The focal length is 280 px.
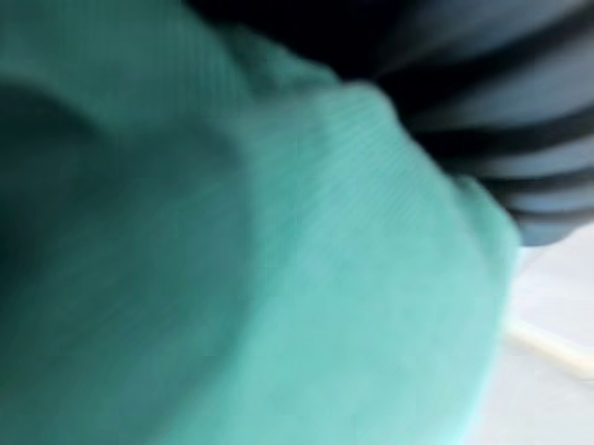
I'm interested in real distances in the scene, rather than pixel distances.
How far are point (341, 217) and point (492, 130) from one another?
4.7 centimetres

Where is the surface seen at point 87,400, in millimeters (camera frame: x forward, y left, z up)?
(49, 38, -30)

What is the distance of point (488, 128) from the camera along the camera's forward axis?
70 mm

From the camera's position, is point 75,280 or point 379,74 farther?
point 379,74

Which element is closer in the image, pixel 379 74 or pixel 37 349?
pixel 37 349

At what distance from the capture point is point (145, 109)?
2.02 inches

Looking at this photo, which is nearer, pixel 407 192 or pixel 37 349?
pixel 37 349

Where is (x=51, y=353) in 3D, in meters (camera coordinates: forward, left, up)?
(0.043, 0.039, -0.019)

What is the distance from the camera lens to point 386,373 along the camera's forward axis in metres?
0.063

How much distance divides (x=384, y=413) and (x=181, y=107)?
0.076 meters

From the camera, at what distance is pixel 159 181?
0.165 feet

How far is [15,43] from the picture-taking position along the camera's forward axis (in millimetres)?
50

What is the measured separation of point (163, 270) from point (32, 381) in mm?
24

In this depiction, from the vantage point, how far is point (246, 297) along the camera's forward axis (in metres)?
0.049

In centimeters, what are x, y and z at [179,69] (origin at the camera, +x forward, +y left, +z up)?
(5.3, 2.3, 3.0)

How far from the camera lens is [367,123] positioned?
60mm

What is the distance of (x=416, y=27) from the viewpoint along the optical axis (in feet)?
0.180

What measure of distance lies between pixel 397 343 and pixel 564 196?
0.070 m

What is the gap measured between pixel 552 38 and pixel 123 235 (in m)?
0.084

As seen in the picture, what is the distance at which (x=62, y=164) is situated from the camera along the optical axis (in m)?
0.049

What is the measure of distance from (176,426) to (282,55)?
0.074m
